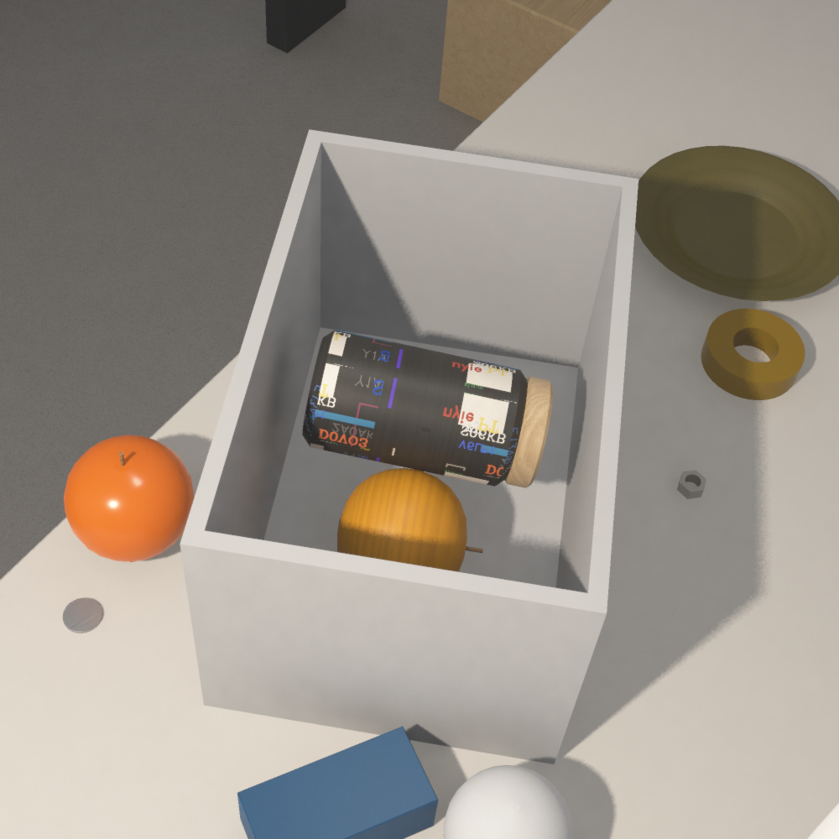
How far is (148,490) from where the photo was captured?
2.504ft

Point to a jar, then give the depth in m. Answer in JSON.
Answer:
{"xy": [427, 410], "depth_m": 0.743}

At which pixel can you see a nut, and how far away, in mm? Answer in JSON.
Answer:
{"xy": [694, 479], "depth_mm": 868}

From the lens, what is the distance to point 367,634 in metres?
0.661

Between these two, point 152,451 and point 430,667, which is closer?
point 430,667

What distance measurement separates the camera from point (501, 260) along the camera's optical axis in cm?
85.2

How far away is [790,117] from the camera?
3.633ft

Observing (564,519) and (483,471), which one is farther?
(564,519)

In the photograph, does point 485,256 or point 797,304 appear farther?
point 797,304

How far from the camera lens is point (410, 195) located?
2.693 feet

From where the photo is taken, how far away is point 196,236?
6.985ft

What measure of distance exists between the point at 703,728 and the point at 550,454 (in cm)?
20.5

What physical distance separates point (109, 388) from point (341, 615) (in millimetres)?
1351

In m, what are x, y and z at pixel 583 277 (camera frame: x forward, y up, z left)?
(0.853, 0.091, -0.105)

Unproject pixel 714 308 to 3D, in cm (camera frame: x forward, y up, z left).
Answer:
(96.8, 8.1, -21.4)

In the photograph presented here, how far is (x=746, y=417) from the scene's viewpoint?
0.908 metres

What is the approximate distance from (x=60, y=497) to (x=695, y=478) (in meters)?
1.157

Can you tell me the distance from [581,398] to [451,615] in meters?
0.258

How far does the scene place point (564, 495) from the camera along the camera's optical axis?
2.804ft
